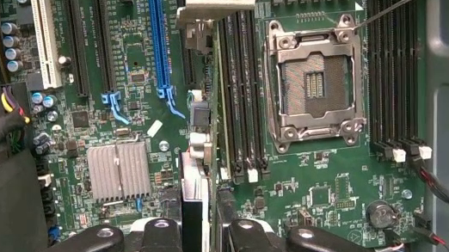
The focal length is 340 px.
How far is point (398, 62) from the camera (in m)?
0.260
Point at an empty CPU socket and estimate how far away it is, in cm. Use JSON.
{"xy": [315, 83], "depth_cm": 26.1}
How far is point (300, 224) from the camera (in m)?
0.277
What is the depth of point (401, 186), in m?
0.278
